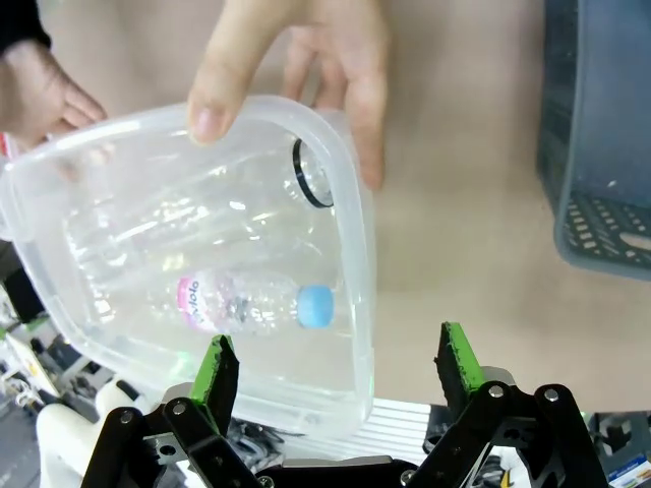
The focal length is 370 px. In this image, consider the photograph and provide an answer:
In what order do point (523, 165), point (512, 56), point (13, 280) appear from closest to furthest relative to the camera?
1. point (512, 56)
2. point (523, 165)
3. point (13, 280)

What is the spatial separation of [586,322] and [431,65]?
30.1cm

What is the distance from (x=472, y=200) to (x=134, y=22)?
1.337 ft

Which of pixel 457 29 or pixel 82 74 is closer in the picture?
pixel 457 29

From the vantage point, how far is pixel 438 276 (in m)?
0.354

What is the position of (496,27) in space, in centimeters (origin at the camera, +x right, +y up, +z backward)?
(13.5, 17.7, -23.2)

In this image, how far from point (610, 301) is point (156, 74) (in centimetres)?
54.4

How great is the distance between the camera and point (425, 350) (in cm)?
40.2

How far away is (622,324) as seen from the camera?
0.996 feet

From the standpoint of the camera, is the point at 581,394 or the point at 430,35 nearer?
the point at 430,35

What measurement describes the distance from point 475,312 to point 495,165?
15.5 centimetres

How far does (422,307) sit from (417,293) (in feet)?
0.060

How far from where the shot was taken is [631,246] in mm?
194

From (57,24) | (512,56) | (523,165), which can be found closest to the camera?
(512,56)

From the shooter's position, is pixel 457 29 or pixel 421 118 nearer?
pixel 457 29

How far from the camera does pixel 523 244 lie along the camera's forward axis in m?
0.309

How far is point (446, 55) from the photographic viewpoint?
257mm

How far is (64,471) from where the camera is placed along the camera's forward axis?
0.525m

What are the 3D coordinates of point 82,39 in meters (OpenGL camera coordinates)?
(-0.320, 0.280, -0.350)

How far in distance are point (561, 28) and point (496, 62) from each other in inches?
3.01

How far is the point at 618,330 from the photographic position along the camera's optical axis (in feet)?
1.011

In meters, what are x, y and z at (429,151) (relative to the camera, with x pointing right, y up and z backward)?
(0.089, 0.086, -0.301)

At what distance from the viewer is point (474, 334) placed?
372 millimetres
